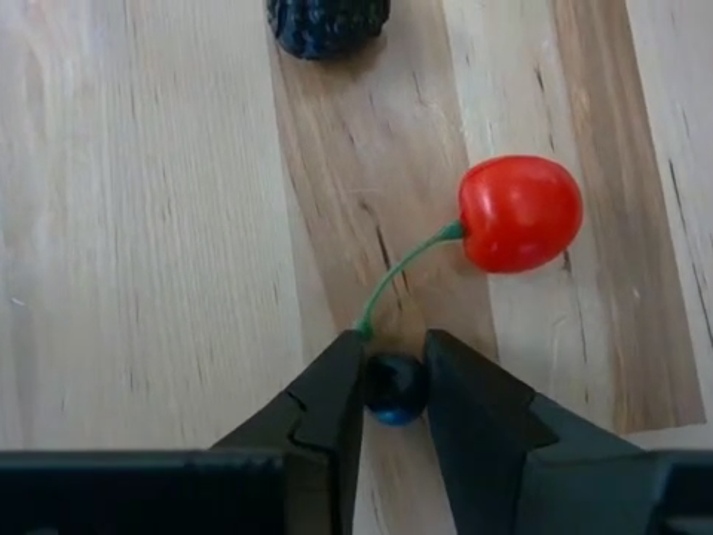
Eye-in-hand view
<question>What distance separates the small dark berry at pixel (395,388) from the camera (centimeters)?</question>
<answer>10.1</answer>
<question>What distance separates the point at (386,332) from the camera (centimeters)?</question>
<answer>11.1</answer>
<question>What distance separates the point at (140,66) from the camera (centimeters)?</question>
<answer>11.8</answer>
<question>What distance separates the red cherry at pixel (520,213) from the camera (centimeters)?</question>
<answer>9.6</answer>
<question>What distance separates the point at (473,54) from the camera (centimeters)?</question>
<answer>11.5</answer>
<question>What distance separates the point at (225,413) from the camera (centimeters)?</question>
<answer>11.1</answer>
